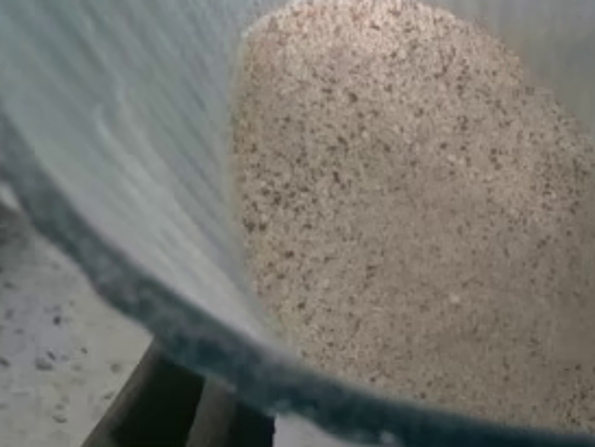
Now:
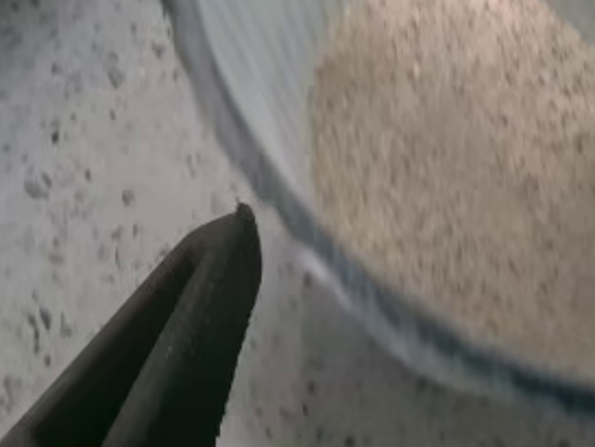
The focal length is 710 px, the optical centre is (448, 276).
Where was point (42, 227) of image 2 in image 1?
[48, 395]
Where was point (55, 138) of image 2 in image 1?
[57, 321]
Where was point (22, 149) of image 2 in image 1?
[32, 331]
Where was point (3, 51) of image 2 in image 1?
[13, 252]
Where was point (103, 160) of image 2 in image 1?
[95, 337]
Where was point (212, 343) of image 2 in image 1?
on the gripper
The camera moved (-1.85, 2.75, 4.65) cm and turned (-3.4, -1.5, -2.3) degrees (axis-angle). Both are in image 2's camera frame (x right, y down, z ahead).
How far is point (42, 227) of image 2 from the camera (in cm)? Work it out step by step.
Match in image 1: (48, 395)
Lens distortion: small
With the camera's turn undone = (48, 395) rotated by (3.4, 1.5, 2.3) degrees = (71, 335)
Parallax in y = 335 - 227 = 108 px
Pixels from centre = 335 - 276 = 59 px
Depth = (focal length * move down - pixels from centre * move ahead) / parallax = (710 * 2.75 - 59 * 4.65) / 108 = (1952.5 - 274.35) / 108 = 1678.15 / 108 = 15.5 cm
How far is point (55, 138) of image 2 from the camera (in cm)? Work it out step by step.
Match in image 1: (57, 321)
Lens distortion: small
With the camera's turn undone = (57, 321) rotated by (3.4, 1.5, 2.3) degrees = (81, 263)
Parallax in y = 263 - 138 = 125 px
Pixels from centre = 263 - 276 = -13 px
Depth = (focal length * move down - pixels from centre * move ahead) / parallax = (710 * 2.75 - (-13) * 4.65) / 125 = (1952.5 - (-60.45)) / 125 = 2012.95 / 125 = 16.1 cm
